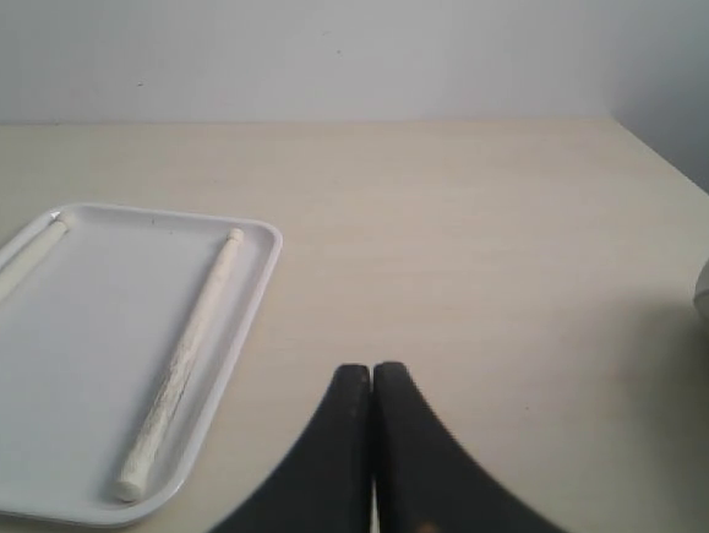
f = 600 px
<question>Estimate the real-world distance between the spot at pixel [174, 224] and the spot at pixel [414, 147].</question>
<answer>roughly 26.5 centimeters</answer>
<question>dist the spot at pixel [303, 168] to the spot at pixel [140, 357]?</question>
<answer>Straight line: 26.9 centimeters.</answer>
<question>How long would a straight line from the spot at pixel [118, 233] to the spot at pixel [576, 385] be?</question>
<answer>The distance is about 34.9 centimeters.</answer>
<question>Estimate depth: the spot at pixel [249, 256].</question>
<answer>45.9 centimeters or so.</answer>
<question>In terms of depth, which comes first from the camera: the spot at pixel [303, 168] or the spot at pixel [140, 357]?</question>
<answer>Should be the spot at pixel [140, 357].</answer>
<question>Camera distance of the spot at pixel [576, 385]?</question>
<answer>Estimated at 36.3 centimeters.</answer>
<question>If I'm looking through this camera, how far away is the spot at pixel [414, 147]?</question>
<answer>Around 62.5 centimeters.</answer>
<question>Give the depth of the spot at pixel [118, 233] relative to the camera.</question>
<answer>The camera is 47.5 centimeters from the spot at pixel [118, 233].</answer>
